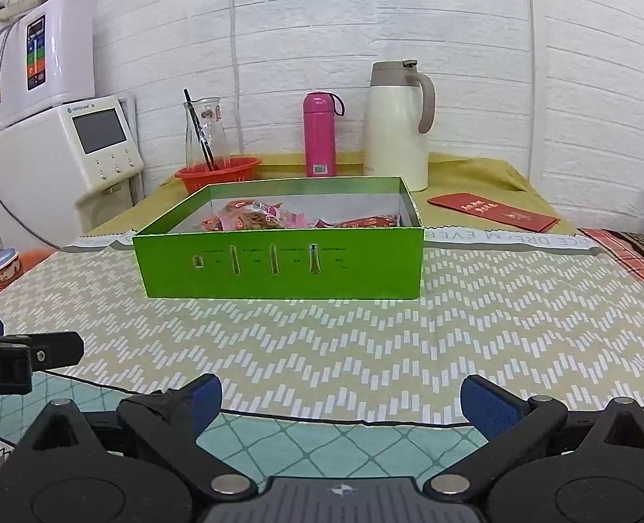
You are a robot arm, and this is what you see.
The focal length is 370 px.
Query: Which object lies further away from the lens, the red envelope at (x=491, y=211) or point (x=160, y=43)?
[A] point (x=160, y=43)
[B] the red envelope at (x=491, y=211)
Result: A
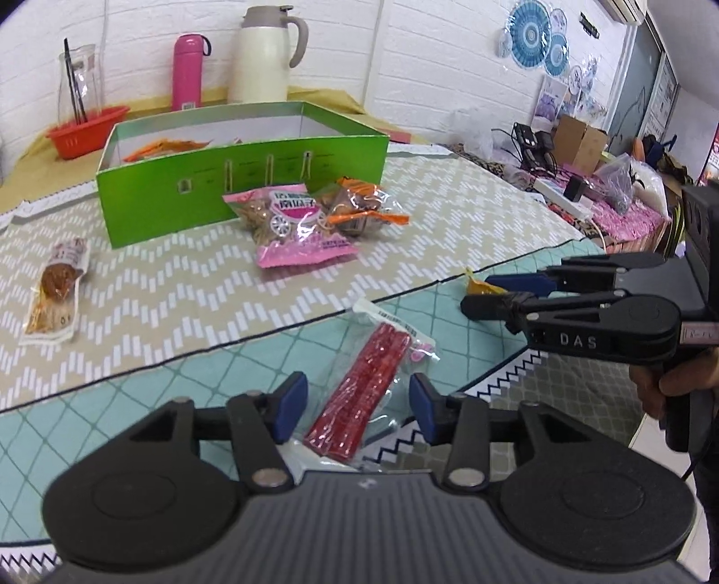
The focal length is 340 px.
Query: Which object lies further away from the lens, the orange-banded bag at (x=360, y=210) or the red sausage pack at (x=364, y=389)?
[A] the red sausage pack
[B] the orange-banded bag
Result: B
